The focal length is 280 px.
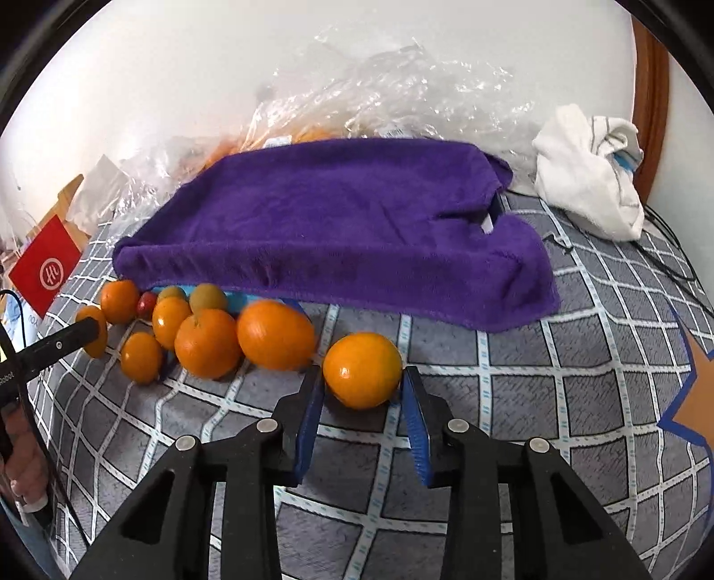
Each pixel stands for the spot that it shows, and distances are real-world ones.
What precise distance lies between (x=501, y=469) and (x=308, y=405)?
0.07 meters

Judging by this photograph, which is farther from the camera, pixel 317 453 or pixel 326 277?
pixel 326 277

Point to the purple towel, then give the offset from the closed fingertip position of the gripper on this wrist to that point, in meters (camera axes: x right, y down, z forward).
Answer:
(339,223), offset (-0.019, -0.100, 0.083)

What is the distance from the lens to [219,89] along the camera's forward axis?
34.7 cm

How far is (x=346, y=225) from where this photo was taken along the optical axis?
209mm

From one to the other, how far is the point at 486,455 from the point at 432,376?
2.58 inches

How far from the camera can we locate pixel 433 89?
0.933 feet

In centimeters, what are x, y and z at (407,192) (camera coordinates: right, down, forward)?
(4.1, -10.2, 23.7)

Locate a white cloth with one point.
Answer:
(589, 179)

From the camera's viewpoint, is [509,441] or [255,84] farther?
[255,84]

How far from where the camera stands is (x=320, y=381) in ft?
0.35

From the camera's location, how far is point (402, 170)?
265 mm

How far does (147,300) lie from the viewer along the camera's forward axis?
166mm

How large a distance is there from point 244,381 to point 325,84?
1.369ft

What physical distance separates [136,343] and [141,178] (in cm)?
37.1

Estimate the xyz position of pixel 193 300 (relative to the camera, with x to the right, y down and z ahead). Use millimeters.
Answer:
(-107, -2, 152)

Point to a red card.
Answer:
(45, 268)

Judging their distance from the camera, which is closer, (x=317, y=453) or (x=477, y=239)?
(x=317, y=453)

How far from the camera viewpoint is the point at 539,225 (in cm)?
19.3

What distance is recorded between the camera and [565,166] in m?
0.18
